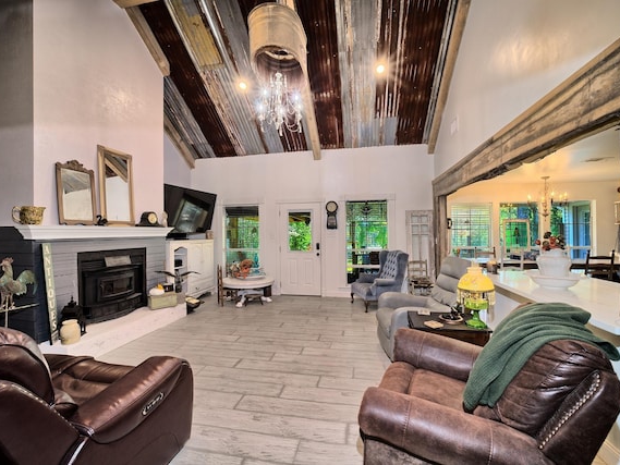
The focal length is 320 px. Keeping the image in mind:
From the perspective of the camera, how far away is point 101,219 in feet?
12.6

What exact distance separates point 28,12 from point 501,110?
4746 mm

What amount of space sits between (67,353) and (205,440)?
2.04 meters

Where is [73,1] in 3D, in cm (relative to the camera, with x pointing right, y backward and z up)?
(-263, -359, 258)

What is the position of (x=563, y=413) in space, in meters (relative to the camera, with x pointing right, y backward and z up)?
(0.98, -1.19, -0.70)

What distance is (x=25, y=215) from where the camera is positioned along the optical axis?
10.3 ft

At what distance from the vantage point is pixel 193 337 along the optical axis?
155 inches

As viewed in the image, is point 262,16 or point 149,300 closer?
point 262,16

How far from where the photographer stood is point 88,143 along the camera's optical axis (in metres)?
3.75

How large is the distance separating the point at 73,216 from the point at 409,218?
516cm

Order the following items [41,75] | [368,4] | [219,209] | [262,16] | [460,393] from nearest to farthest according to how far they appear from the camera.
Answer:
[460,393] < [262,16] < [41,75] < [368,4] < [219,209]

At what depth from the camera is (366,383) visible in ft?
8.94

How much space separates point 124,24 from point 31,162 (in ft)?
7.67

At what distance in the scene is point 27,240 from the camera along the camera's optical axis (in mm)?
3194

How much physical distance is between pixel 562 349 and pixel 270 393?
209 centimetres

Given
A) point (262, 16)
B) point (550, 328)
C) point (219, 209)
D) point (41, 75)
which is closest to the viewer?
point (550, 328)

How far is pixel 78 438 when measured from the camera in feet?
4.37

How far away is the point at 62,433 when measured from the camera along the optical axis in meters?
1.28

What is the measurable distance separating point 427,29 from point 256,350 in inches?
181

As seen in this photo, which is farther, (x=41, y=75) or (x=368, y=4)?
(x=368, y=4)

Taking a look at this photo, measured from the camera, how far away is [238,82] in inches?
199

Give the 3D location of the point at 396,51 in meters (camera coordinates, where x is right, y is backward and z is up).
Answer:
(1.24, -4.47, 2.59)
